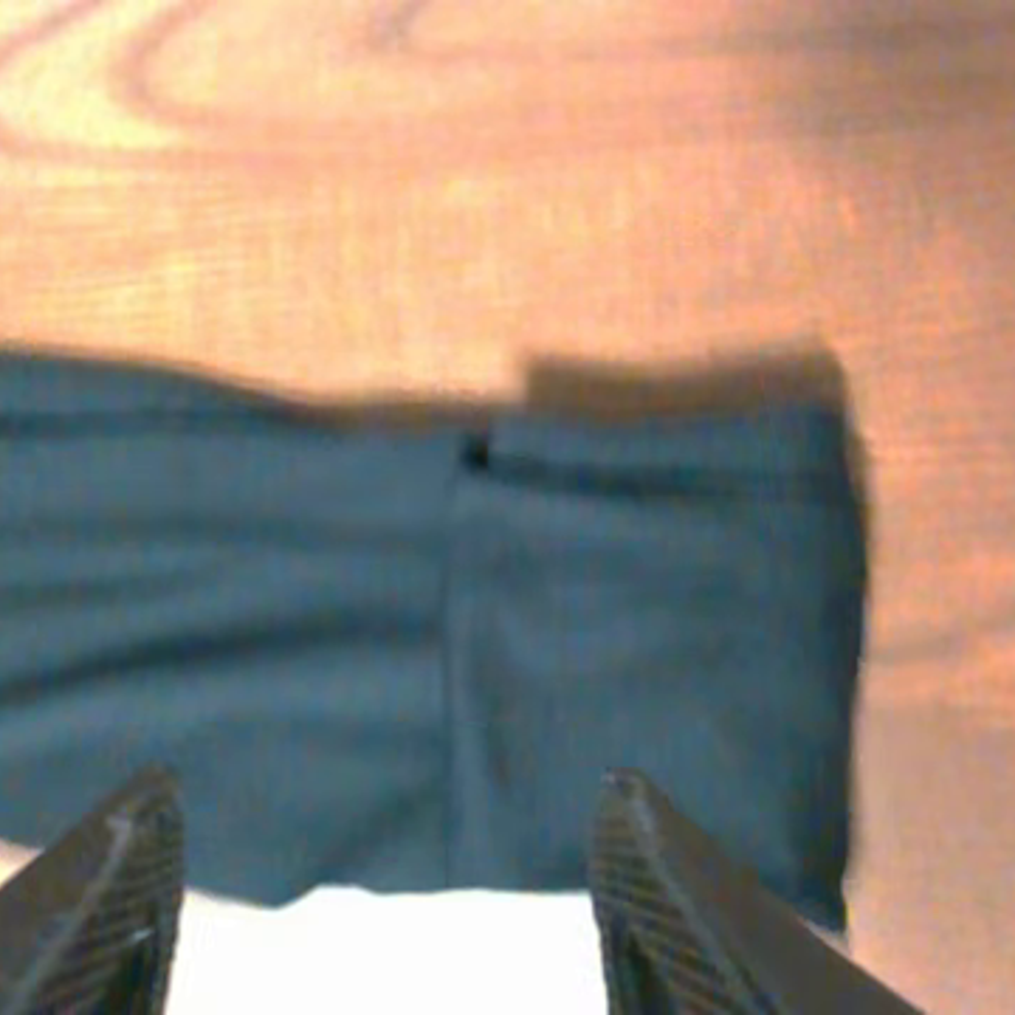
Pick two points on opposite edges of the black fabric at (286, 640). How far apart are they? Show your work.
Actual size ≈ 18.3 cm
Edges: (269, 901), (301, 412)
Size in the image = √((301 - 269)² + (901 - 412)²) = 490 px
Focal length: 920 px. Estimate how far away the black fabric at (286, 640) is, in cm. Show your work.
Depth = focal length · actual size / size in the image = 920 · 18.3 / 490 = 34.4 cm
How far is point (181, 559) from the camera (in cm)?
35.6
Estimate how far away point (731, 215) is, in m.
0.305
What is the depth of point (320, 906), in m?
0.355
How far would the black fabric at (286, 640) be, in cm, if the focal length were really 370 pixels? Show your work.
Depth = focal length · actual size / size in the image = 370 · 18.3 / 490 = 13.8 cm
